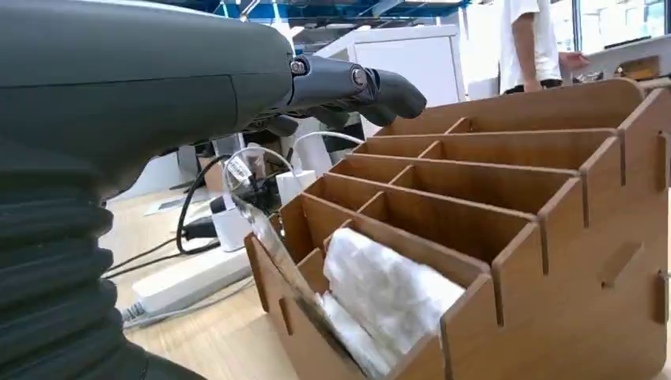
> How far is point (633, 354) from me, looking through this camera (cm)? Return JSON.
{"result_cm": 15.0}
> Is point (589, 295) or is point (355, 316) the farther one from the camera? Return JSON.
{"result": "point (355, 316)"}
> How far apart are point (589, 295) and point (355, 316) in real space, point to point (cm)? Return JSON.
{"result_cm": 9.8}
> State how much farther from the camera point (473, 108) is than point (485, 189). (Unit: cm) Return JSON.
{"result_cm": 5.3}
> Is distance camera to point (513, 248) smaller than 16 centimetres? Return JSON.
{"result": true}
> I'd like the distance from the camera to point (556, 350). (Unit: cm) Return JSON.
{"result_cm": 12.6}
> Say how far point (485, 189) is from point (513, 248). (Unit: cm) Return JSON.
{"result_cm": 5.7}
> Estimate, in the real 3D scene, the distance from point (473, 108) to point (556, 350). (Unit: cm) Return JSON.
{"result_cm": 14.3}
